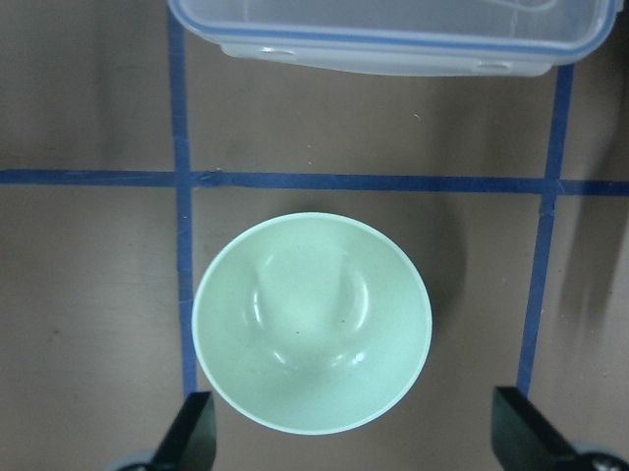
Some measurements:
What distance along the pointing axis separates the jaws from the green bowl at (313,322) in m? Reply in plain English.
The gripper's remaining advance to be level with the green bowl at (313,322) is 0.150 m.

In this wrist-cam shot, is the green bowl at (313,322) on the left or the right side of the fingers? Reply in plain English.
The side of the gripper that the green bowl at (313,322) is on is the left.

